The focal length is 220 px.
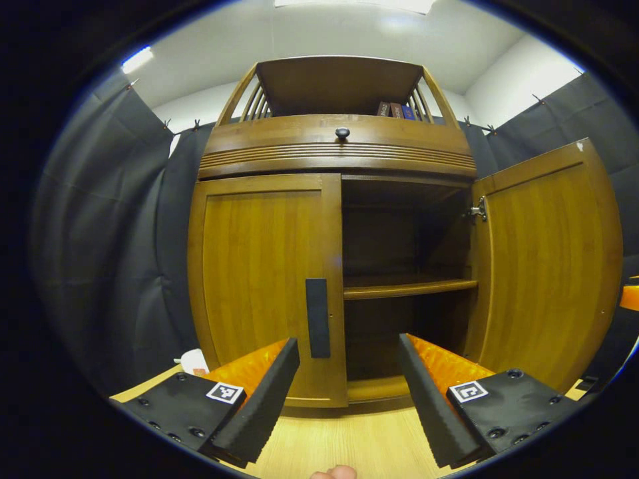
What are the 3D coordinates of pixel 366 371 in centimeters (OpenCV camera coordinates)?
(11.1, 39.8, 45.2)

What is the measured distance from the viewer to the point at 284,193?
13.75 inches

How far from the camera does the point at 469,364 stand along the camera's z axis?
0.074m

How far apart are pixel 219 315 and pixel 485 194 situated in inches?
21.43

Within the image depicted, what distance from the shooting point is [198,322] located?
324mm

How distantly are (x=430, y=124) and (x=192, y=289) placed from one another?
0.612 m

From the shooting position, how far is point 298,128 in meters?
0.368

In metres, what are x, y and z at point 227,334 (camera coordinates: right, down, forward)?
(-0.173, 0.193, 0.326)

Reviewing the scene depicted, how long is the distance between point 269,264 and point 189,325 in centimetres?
98.4

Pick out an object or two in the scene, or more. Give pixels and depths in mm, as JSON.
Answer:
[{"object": "dark vertical handle", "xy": [317, 318], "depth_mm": 293}, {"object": "wooden shoe cabinet", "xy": [335, 153], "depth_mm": 356}, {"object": "shelf", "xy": [409, 287], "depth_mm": 343}]

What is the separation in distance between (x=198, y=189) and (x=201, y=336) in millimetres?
313

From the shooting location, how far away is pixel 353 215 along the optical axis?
707 mm

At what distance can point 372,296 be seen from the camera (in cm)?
33.6

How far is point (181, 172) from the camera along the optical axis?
3.300 feet

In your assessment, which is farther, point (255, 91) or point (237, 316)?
point (255, 91)

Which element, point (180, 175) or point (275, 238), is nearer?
point (275, 238)

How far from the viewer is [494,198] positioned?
0.896 ft

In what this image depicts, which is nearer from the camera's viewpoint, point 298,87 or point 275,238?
point 275,238
